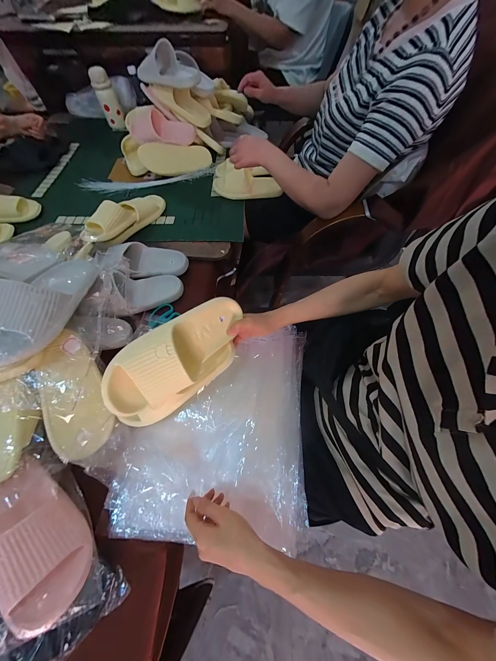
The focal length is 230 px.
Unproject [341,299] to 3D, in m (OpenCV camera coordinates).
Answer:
(0.180, -0.059, 0.433)

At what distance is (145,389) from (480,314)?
0.410m

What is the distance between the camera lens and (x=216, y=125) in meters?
1.023

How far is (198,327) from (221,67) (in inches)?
52.14

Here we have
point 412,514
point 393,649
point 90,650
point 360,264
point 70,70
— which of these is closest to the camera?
point 393,649

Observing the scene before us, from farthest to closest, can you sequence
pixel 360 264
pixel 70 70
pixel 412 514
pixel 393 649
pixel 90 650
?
pixel 70 70 → pixel 360 264 → pixel 90 650 → pixel 412 514 → pixel 393 649

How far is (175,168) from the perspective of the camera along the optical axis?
0.884 m

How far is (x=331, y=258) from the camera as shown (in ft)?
2.666

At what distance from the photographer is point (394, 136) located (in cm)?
52.2

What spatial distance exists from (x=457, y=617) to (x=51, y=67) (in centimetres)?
215.6

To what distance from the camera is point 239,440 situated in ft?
1.482

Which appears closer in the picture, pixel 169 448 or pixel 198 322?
pixel 198 322

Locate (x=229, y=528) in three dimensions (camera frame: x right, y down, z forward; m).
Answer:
(-0.026, 0.278, 0.316)

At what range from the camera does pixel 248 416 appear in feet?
1.529

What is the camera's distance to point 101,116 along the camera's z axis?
3.830 ft

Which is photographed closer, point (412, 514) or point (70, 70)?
point (412, 514)

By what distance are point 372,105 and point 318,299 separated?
1.576ft

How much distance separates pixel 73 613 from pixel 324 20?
7.369 feet

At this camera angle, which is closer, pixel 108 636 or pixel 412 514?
pixel 412 514

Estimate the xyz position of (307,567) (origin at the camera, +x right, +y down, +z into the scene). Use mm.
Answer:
(77, 305, 289)

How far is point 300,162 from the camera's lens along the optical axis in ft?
2.560

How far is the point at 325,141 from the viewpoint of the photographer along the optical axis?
0.646 meters

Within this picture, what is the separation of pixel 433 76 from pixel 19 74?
84.46 inches
